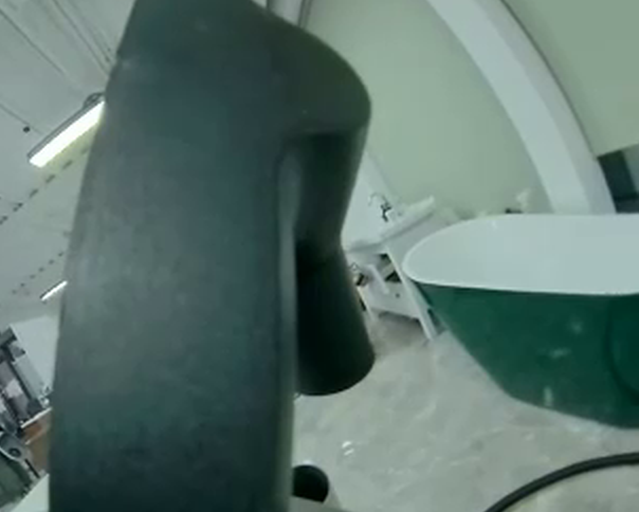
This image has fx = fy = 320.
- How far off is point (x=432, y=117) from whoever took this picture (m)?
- 2.05 m
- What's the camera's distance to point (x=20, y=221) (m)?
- 2.45 m
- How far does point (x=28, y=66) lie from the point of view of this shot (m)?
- 1.37 m
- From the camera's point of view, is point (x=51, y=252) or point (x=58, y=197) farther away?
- point (x=51, y=252)
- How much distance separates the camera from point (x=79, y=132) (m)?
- 1.82 m
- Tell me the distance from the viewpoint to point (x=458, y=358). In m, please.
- 1.80 m
